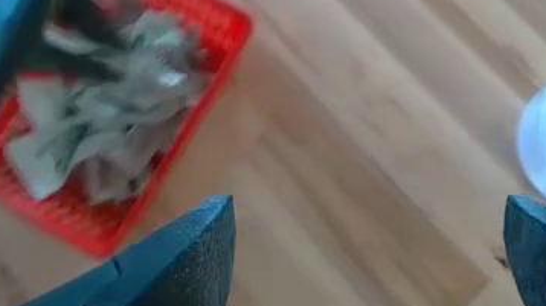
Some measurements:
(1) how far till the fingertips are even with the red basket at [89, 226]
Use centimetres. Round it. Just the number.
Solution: 14
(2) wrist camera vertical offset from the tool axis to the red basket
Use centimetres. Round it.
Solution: down 9
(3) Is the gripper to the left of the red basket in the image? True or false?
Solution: false
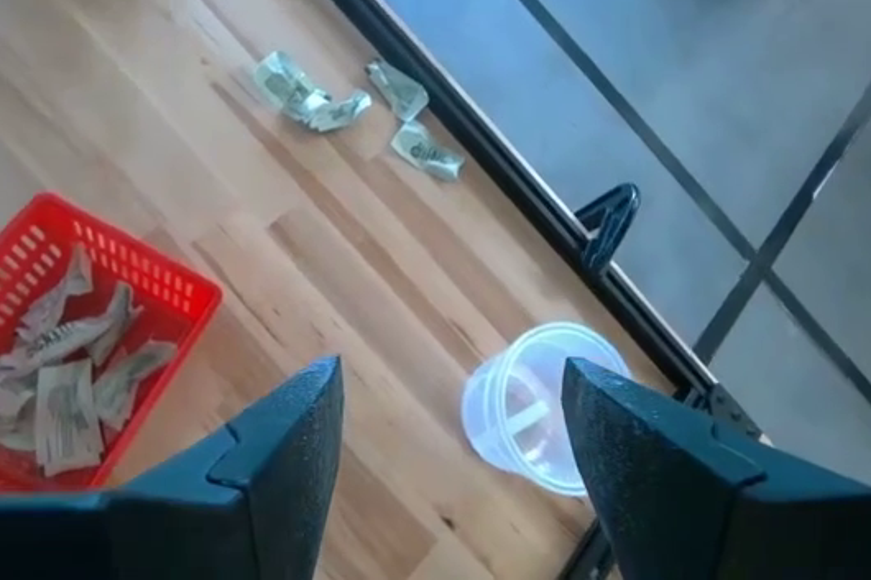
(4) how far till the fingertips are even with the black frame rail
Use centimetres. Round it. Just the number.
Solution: 36
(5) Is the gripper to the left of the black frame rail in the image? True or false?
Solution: true
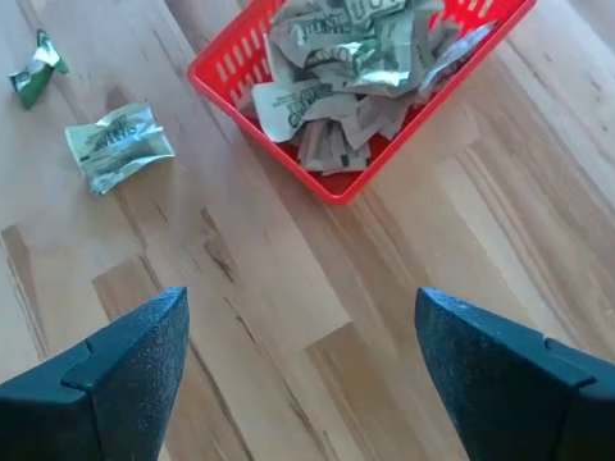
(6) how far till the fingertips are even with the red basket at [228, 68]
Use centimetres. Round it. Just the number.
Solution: 17
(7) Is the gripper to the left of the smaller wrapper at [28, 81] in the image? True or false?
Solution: false
